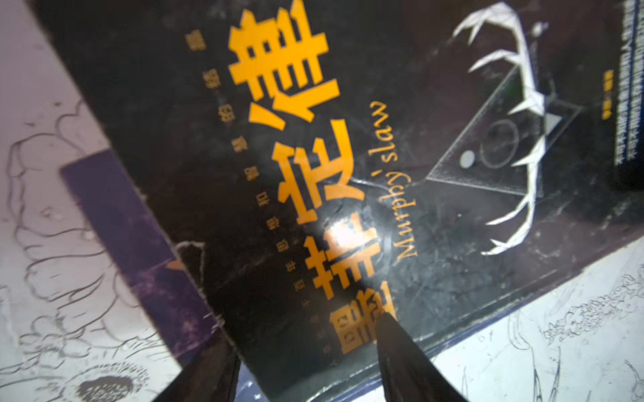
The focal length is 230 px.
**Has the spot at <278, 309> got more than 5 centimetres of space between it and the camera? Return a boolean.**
true

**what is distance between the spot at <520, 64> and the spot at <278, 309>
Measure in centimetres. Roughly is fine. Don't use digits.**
twelve centimetres

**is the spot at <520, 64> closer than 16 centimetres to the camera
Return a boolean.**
true

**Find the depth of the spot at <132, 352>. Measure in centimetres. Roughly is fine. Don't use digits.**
eleven centimetres

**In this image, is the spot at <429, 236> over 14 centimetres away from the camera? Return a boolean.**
false

